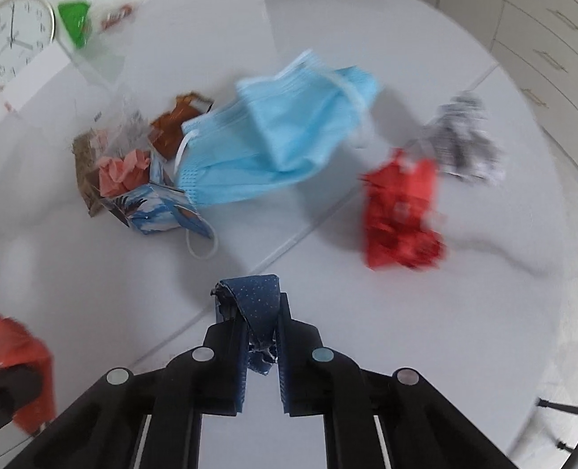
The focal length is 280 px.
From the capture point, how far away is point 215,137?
165mm

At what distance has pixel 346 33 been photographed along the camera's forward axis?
271 millimetres

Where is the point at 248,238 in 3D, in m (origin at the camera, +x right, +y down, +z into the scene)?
(-0.027, 0.003, 0.181)

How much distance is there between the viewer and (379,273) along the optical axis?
0.163 metres

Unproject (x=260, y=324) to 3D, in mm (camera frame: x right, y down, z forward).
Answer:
(-10, 35, 102)

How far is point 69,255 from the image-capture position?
19.3cm

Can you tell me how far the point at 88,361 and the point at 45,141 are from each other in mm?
343

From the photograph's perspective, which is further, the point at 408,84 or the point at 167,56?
the point at 167,56

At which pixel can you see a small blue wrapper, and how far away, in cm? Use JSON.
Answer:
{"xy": [257, 301], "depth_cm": 10.8}

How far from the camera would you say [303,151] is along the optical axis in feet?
0.484

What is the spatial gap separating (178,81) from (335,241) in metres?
0.256

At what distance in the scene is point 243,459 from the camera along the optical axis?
0.414 feet

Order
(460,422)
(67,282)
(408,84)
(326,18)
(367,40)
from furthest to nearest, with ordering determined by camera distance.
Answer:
(326,18), (367,40), (408,84), (67,282), (460,422)

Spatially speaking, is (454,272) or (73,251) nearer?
(454,272)

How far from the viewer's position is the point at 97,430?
3.8 centimetres

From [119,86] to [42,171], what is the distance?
6.29 inches

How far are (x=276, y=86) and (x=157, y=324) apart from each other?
173 mm

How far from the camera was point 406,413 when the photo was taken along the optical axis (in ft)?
0.178
